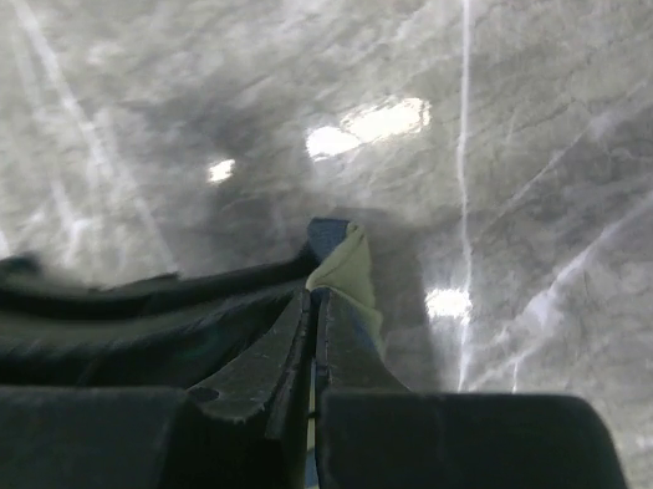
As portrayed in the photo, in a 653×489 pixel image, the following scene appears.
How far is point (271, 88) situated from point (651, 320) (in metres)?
0.157

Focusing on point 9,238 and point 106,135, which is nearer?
point 106,135

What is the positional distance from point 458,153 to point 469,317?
0.062 metres

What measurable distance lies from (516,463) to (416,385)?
17.9 centimetres

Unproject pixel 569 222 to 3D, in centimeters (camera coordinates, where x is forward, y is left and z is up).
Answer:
(16.2, -8.1, 0.7)

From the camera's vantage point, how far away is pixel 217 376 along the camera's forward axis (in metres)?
0.085

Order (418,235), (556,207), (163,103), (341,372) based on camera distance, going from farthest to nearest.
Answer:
(163,103)
(418,235)
(556,207)
(341,372)

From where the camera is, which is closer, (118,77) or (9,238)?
(118,77)

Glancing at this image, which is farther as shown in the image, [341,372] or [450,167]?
[450,167]

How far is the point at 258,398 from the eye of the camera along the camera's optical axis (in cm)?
7.3

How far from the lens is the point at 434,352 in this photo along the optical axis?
19.5 centimetres

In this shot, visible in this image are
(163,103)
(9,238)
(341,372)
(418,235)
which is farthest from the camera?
(9,238)

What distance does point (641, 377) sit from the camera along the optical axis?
0.168m

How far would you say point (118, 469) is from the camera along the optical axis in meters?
0.031

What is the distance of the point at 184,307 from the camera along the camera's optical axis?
0.173m

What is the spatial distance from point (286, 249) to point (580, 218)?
0.111m

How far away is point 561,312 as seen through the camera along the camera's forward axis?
0.171 meters

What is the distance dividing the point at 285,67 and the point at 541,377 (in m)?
0.150

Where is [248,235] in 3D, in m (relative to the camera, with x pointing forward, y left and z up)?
(0.211, 0.034, 0.004)

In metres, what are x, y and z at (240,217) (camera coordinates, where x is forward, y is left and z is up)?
(0.210, 0.037, 0.012)

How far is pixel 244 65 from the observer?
0.617ft

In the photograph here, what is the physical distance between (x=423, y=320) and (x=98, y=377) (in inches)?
4.59

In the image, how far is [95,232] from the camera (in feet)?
0.803
